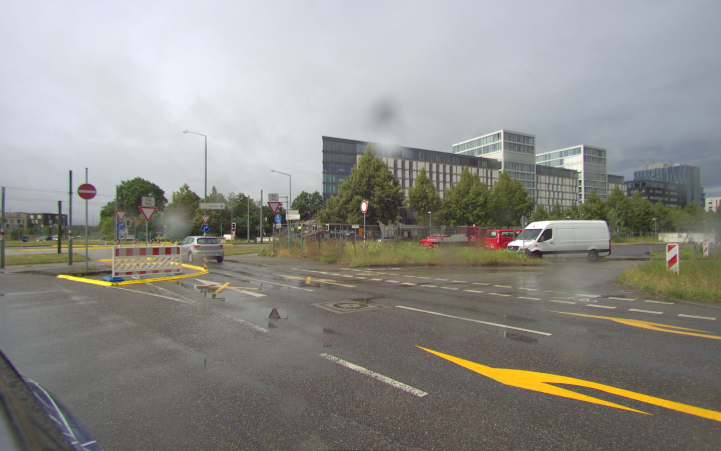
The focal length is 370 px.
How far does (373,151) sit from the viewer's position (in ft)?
184

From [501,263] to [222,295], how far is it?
73.3 feet

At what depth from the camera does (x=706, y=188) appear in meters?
9.58

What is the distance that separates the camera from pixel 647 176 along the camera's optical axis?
33.5 ft

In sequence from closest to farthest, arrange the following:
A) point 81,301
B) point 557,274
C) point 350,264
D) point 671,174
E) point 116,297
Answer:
point 81,301 → point 116,297 → point 671,174 → point 350,264 → point 557,274

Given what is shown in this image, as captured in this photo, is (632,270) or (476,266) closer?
(632,270)

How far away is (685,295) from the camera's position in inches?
340

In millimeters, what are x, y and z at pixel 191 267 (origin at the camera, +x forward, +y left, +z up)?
(17112, 7448, -1913)

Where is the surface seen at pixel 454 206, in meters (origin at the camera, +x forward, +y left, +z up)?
(63.20, -16.86, 2.83)

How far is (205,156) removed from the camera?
102ft

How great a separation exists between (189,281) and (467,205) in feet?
186

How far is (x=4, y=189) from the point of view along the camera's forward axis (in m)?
17.1

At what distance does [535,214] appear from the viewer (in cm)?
7562

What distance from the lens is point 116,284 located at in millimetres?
11078

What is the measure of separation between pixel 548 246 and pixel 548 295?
9.40 feet

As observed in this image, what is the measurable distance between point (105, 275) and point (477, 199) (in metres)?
57.3

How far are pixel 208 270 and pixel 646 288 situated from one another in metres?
14.6

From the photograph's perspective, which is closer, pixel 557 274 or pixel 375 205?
pixel 557 274

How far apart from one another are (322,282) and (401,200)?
43.3 m

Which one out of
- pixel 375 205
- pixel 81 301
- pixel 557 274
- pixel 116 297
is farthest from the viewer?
pixel 375 205

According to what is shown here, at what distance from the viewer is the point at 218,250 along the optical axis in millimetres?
19514

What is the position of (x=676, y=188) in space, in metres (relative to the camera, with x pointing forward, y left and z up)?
(9.84, -8.44, 0.91)

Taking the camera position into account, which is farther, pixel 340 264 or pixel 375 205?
pixel 375 205
